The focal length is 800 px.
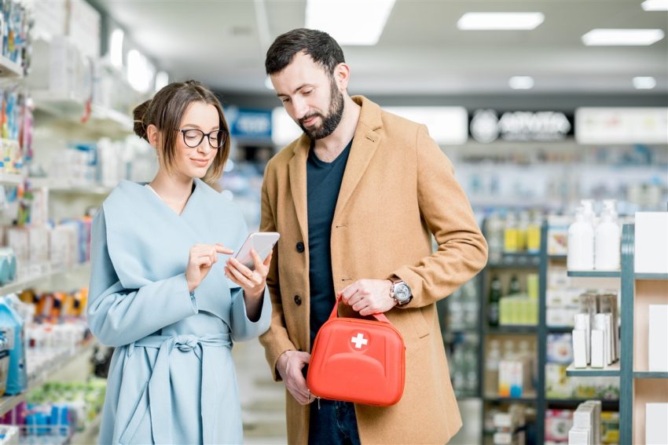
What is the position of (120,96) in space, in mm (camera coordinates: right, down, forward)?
(-1556, -917, 5844)

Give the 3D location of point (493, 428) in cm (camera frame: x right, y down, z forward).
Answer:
(117, 152, 588)

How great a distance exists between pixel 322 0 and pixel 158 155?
5.28 m

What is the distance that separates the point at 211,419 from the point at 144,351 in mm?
246

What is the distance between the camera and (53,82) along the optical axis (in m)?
4.31

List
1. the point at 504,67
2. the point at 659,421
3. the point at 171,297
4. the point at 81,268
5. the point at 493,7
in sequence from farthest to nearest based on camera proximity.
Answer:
the point at 504,67 > the point at 493,7 > the point at 81,268 > the point at 659,421 > the point at 171,297

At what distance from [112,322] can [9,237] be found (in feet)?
7.95

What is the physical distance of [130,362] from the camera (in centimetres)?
204

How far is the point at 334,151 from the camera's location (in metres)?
2.42

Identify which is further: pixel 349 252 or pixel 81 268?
pixel 81 268

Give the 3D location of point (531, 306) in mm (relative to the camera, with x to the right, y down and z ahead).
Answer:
(1472, 626, 5969)

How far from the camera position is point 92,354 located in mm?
5688

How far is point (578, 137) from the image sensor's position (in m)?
12.2

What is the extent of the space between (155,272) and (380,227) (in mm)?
661

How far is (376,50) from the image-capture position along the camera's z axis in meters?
9.55

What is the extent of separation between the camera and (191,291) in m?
2.00

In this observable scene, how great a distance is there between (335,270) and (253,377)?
590 centimetres

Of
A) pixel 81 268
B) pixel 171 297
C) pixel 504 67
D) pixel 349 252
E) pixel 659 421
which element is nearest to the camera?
pixel 171 297

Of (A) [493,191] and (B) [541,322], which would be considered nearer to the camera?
(B) [541,322]

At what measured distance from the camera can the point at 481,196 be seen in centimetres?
1185

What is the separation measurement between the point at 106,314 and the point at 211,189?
45cm

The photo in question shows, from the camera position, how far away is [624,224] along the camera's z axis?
285cm

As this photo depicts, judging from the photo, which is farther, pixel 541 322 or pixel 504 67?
pixel 504 67
